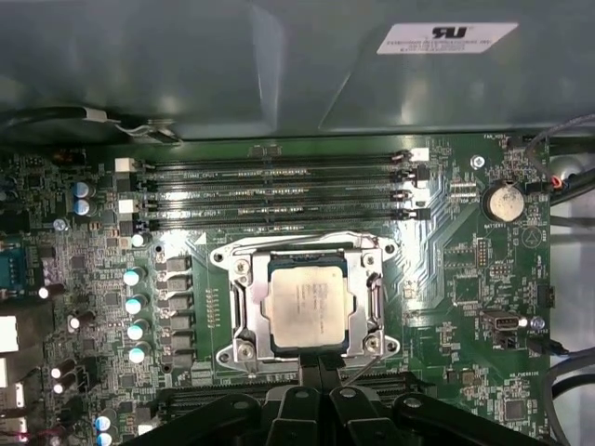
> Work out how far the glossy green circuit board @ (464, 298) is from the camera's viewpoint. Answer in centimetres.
21.1 cm
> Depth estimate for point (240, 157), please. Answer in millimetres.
197 mm
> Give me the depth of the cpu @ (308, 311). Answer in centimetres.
19.7 cm
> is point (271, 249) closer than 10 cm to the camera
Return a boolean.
False
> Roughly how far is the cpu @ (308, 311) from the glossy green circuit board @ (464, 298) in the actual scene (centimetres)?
9.1 cm
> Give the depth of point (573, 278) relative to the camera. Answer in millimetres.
229 mm
